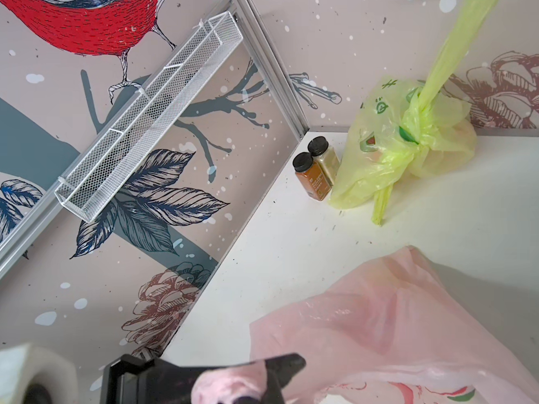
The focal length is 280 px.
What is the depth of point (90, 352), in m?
0.624
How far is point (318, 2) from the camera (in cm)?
55.1
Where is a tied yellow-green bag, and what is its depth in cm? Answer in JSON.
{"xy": [412, 129], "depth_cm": 37.6}
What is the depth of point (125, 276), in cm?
63.3
